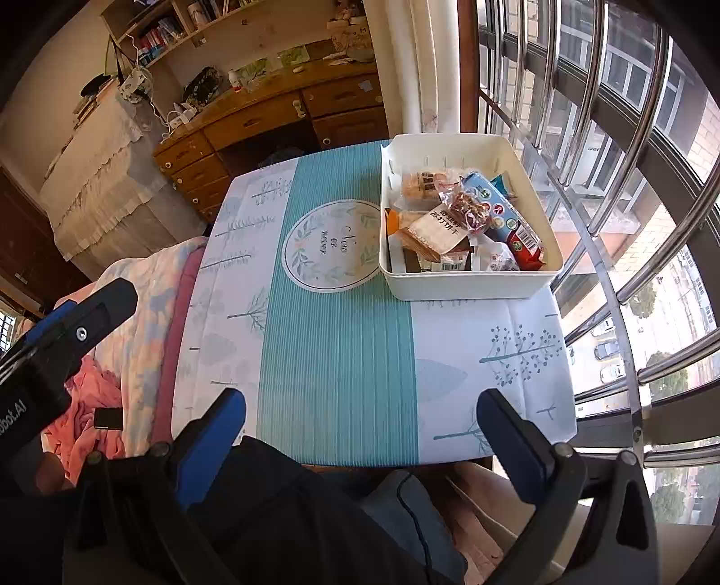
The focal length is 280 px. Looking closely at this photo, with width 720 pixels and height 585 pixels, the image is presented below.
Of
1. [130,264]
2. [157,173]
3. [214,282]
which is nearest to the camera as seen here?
[214,282]

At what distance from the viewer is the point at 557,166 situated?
375mm

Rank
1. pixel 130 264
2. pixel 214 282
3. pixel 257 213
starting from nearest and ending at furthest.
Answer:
pixel 214 282, pixel 257 213, pixel 130 264

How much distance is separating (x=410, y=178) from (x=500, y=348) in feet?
0.977

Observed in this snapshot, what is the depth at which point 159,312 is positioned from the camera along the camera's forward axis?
652mm

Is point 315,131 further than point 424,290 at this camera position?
Yes

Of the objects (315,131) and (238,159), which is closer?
(315,131)

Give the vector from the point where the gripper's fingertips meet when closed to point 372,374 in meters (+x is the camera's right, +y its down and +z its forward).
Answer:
(0.014, 0.050, 0.238)

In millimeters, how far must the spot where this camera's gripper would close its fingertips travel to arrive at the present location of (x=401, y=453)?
242

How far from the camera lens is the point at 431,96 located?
0.455 meters

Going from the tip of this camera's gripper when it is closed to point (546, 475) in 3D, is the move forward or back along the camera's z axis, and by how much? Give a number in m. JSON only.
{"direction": "back", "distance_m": 0.073}

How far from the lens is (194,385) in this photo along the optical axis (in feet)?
1.356

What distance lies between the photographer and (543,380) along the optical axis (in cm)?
31.0

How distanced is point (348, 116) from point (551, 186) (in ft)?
2.931

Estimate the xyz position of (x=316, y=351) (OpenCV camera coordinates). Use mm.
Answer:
(-66, 60, 397)

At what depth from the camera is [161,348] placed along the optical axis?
62.6cm

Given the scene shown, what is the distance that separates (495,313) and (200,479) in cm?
39.0

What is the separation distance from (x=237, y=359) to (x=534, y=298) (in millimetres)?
483

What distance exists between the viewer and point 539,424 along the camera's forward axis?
288 mm

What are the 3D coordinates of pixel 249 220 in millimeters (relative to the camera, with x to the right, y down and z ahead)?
(-249, -199, 553)

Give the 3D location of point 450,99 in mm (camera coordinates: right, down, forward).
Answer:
(197, -468, 455)

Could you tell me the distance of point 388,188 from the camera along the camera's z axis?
43.6 centimetres

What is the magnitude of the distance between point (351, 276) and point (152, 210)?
144.9 centimetres

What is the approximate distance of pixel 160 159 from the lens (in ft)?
3.223

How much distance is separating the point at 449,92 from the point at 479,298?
0.461 meters

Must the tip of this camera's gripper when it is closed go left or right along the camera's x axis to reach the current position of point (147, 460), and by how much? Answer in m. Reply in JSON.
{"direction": "left", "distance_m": 0.070}
